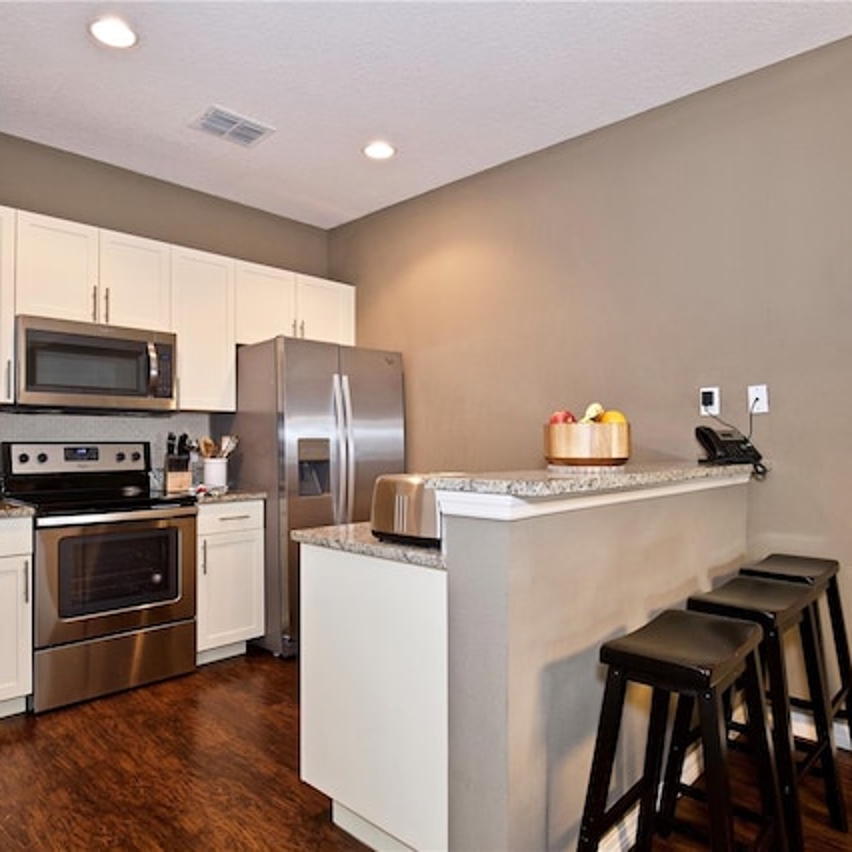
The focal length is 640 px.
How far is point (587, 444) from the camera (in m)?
2.084
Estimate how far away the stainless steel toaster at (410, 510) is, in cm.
178.7
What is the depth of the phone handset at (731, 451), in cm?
267.2
